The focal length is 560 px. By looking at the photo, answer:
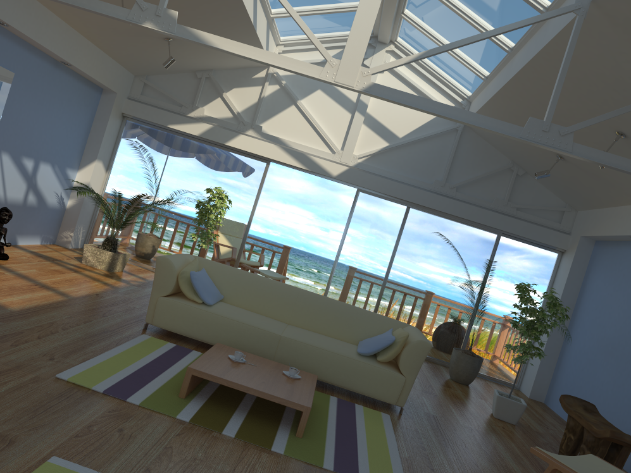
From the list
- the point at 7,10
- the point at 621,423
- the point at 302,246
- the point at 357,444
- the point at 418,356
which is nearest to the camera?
the point at 357,444

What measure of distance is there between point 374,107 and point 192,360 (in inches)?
187

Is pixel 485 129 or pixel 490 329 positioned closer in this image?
pixel 485 129

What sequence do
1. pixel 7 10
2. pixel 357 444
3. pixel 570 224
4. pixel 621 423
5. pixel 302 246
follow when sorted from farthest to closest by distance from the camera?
1. pixel 302 246
2. pixel 570 224
3. pixel 621 423
4. pixel 7 10
5. pixel 357 444

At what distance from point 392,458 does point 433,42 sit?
5.02 meters

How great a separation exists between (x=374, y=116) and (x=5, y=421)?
6.22 metres

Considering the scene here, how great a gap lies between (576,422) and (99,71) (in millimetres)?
6463

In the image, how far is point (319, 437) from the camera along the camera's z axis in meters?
3.53

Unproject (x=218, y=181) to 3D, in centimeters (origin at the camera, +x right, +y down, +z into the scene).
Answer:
(-138, -77, 791)

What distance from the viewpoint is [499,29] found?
374 centimetres

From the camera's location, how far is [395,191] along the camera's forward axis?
7663 mm

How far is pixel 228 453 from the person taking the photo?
2.94 meters

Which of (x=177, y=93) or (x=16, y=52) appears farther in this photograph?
(x=177, y=93)

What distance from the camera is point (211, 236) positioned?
23.9 feet

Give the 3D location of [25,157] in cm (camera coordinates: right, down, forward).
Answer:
(-328, -89, 635)

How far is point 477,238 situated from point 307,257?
717 cm

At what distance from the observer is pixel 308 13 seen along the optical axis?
22.3 ft

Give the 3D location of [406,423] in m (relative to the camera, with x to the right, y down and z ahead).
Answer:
(0.72, 1.48, 4.46)

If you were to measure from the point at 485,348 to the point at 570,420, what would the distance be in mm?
2828

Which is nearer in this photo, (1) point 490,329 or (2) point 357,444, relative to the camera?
(2) point 357,444

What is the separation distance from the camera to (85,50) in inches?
256

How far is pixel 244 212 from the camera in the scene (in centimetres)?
790

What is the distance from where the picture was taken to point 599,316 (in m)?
6.52
